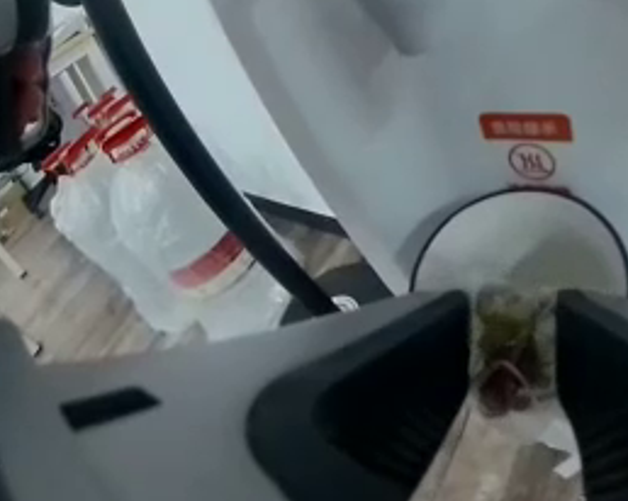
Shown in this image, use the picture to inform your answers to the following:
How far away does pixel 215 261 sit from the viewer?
0.882 metres

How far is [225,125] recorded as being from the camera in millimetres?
851

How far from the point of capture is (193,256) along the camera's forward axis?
861 millimetres

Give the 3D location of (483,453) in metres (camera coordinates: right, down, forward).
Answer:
(0.214, 0.321, 0.530)

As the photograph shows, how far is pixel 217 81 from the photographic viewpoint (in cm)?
73.2

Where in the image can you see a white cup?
(451, 234)

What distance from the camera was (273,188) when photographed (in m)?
0.948

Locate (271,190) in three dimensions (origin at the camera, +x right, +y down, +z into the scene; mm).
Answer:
(-106, -140, 968)

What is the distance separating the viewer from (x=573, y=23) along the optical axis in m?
0.069

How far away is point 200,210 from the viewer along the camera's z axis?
0.826m

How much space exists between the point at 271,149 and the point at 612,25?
77.6 cm

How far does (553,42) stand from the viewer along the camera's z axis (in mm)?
78
